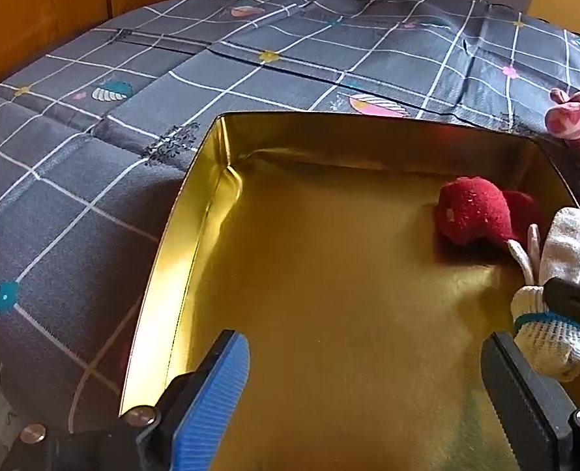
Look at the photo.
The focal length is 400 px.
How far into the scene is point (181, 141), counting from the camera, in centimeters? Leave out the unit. 37.2
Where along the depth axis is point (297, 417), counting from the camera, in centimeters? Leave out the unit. 20.1
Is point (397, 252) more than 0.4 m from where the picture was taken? Nope
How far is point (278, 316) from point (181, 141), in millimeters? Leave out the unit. 213
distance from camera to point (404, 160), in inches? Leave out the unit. 13.0
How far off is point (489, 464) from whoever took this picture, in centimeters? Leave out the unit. 17.3
